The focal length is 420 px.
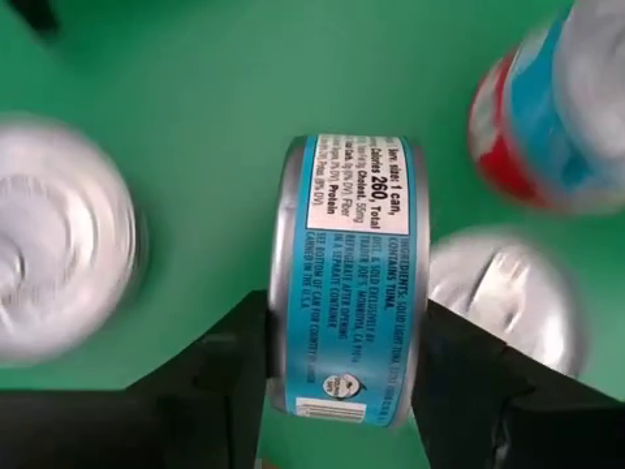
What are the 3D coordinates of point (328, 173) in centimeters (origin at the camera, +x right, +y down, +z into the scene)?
(0.4, -1.4, 10.0)

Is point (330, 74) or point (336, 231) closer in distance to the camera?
point (336, 231)

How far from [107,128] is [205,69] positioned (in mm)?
53

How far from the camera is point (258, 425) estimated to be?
0.09m

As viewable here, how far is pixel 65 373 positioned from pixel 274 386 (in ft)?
0.42

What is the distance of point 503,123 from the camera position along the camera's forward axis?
7.13 inches

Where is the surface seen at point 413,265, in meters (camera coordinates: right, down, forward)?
(0.021, 0.006, 0.091)

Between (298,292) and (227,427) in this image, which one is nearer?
(227,427)

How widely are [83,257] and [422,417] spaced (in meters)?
0.13

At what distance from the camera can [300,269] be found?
0.09 m

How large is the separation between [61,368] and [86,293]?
49mm

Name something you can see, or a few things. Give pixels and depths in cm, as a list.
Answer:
- silver lid [3,241]: 14.6 cm
- blue-labelled tin [348,272]: 8.9 cm
- red-and-blue tin [570,117]: 15.3 cm

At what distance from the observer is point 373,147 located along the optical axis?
10.8cm

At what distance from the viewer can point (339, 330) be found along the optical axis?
0.09 meters

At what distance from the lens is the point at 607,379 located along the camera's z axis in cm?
23.2

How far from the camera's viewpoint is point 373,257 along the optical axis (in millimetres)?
90

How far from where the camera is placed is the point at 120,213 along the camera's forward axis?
0.539 ft

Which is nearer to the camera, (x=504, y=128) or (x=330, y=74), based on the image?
(x=504, y=128)
